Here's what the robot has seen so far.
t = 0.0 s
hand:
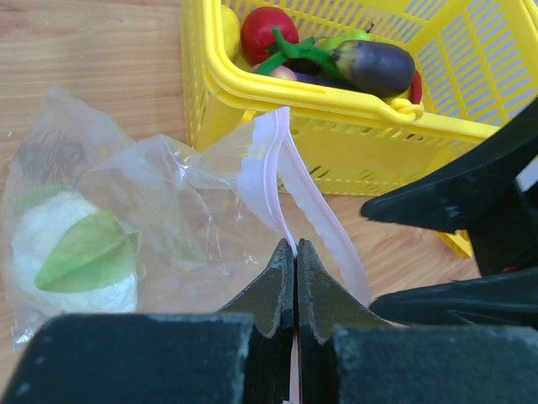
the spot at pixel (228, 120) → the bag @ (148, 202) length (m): 0.118
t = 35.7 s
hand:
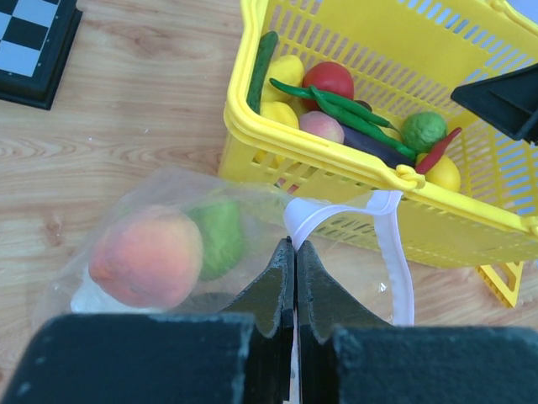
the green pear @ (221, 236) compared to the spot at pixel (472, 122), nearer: green pear @ (221, 236)
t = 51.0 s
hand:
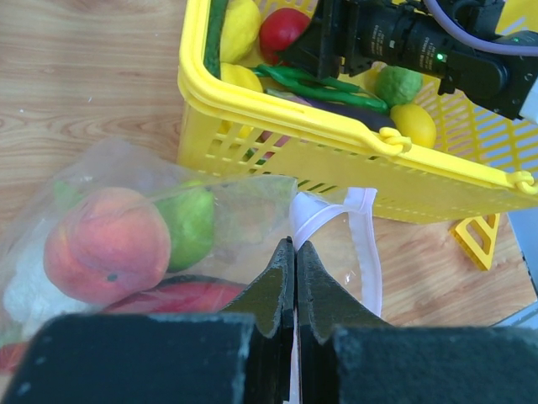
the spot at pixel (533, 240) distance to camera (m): 0.699
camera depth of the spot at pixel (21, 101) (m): 0.392
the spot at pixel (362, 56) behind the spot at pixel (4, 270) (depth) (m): 0.063
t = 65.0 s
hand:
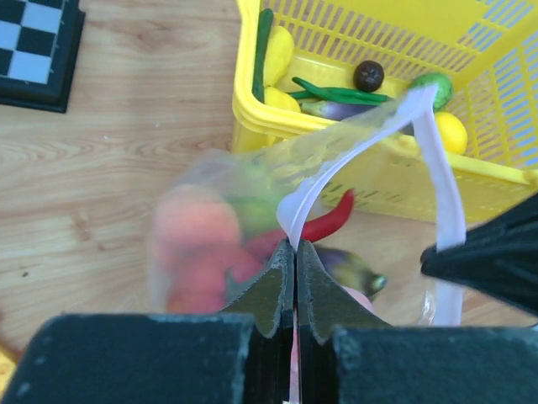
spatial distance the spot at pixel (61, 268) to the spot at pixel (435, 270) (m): 0.386
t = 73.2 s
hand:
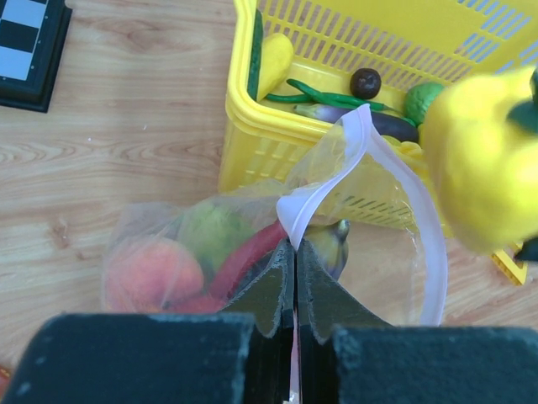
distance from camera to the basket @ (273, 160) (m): 0.328
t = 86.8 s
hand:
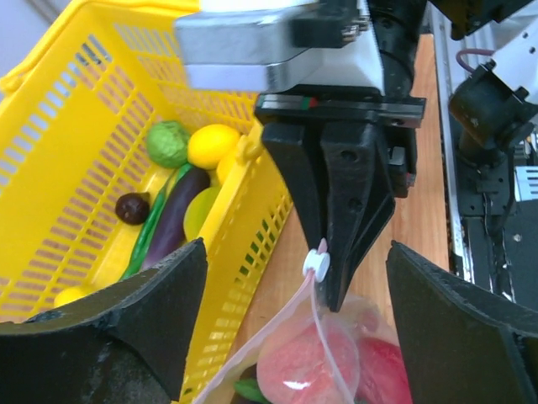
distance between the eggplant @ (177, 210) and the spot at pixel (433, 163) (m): 0.376
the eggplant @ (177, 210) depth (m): 0.533
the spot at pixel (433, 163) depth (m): 0.509
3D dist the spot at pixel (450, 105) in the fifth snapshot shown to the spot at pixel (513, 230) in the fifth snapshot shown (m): 0.060
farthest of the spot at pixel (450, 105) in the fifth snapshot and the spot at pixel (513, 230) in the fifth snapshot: spot at pixel (450, 105) in the fifth snapshot
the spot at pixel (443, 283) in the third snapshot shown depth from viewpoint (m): 0.550
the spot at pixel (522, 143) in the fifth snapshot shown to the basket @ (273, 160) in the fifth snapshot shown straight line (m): 0.219
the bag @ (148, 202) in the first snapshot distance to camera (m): 0.333
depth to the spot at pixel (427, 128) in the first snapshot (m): 0.284
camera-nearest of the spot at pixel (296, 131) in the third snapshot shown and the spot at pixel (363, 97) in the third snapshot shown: spot at pixel (296, 131) in the third snapshot shown
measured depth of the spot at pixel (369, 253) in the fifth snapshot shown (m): 0.514
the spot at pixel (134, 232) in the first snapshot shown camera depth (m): 0.325
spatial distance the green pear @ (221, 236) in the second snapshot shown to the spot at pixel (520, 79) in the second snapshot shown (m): 0.295
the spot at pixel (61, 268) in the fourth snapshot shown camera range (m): 0.412
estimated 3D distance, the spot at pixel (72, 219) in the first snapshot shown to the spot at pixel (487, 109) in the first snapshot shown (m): 0.535
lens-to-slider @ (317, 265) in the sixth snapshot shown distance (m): 0.190
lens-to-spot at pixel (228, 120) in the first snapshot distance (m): 0.269
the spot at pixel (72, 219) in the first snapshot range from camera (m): 0.311
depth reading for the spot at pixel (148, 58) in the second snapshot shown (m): 0.513
